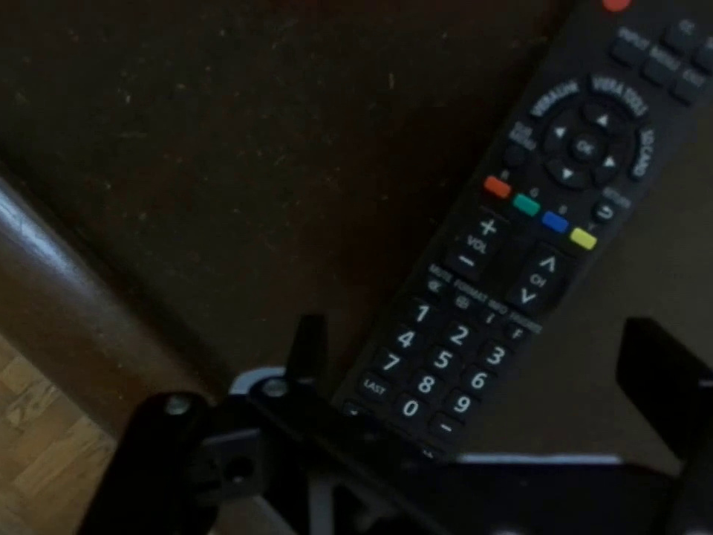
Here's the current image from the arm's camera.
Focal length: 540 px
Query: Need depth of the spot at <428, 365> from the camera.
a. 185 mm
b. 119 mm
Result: a. 185 mm
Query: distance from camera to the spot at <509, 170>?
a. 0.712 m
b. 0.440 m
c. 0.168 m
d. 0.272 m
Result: c. 0.168 m
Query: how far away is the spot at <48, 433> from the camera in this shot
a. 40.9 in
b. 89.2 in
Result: a. 40.9 in
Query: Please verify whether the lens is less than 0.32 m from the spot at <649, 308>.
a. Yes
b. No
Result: a. Yes
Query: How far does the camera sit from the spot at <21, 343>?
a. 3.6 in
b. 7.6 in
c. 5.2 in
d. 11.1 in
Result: b. 7.6 in
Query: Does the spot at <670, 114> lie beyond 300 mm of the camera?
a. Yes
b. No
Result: b. No
